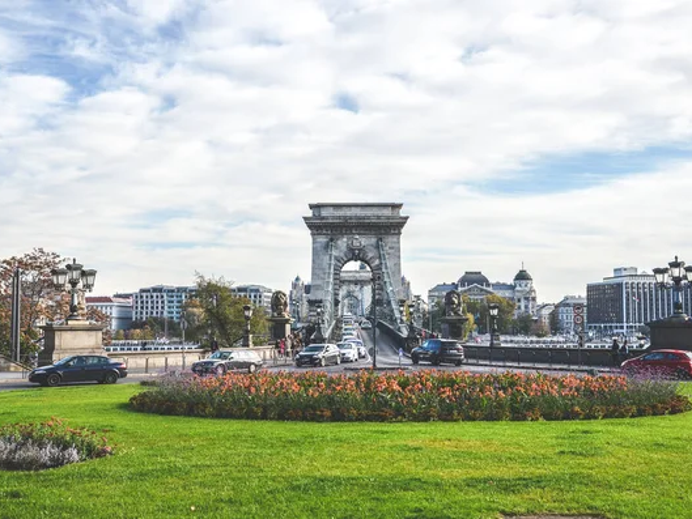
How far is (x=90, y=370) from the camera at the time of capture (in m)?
29.7

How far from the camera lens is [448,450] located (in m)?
12.0

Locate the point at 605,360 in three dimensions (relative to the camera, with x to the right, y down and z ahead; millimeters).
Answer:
(12459, 4848, 39385)

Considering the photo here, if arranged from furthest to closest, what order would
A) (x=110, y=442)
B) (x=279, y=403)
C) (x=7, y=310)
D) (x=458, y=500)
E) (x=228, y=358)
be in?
(x=7, y=310), (x=228, y=358), (x=279, y=403), (x=110, y=442), (x=458, y=500)

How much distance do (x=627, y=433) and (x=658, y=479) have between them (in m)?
3.96

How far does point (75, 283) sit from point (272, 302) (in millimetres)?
25927

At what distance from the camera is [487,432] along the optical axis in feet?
46.0

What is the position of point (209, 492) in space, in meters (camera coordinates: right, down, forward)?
(-1.56, 2.67, 9.47)

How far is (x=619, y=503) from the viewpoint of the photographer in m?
8.73

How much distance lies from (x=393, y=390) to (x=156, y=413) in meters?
5.15

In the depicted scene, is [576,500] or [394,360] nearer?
[576,500]

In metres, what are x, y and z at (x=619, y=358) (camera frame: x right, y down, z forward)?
(12.50, 4.55, 37.41)

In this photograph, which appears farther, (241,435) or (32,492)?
(241,435)

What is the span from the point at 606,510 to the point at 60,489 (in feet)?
20.1

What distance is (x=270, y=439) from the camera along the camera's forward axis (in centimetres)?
1325

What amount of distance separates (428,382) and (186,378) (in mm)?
6155

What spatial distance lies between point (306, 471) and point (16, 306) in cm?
2914

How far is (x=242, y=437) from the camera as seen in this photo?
13693mm

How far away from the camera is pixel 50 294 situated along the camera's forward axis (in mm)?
58142

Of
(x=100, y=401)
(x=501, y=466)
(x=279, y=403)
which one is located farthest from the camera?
(x=100, y=401)

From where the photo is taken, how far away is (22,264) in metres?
55.6

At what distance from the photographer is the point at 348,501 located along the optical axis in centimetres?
897

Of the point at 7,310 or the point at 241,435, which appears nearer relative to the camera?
the point at 241,435
